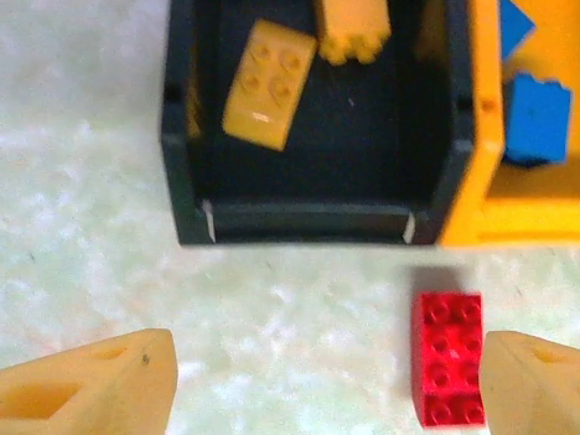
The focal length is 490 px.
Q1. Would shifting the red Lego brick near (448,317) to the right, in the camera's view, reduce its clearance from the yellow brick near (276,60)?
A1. no

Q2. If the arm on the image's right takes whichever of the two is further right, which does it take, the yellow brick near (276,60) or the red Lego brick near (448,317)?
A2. the red Lego brick

